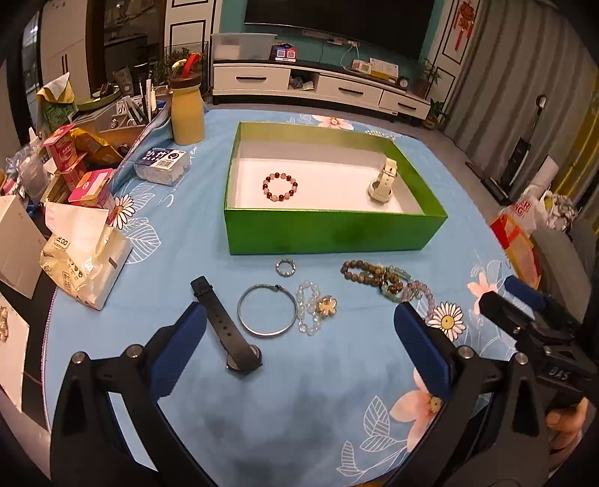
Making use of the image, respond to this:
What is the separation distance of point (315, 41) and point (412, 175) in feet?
6.550

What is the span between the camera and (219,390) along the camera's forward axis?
0.165m

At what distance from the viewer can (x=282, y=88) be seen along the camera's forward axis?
1.559 m

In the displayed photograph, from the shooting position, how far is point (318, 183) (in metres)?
0.366

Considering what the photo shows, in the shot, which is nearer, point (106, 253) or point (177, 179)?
point (106, 253)

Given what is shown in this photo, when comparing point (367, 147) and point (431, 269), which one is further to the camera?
point (367, 147)

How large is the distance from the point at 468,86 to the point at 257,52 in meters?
2.291

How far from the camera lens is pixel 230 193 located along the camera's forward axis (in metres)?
0.249

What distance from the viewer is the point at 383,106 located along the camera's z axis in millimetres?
1778

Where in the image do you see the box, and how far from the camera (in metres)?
[333,232], 0.250 metres

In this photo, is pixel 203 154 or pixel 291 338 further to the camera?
pixel 203 154

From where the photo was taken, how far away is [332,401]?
0.174 m

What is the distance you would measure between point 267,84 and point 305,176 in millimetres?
1598

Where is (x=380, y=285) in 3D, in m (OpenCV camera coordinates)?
(0.097, 0.058, 0.261)

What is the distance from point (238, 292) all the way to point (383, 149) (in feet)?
1.168

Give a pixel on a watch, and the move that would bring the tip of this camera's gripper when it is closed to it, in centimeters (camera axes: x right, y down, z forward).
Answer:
[382, 182], offset (12.5, -11.8, 19.5)

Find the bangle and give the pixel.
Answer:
[267,308]

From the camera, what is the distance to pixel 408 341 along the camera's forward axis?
0.089m

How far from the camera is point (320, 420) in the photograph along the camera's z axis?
16.0 cm

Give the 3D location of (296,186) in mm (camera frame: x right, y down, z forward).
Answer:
(-5, -78, 347)

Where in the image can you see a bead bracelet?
(280, 186)
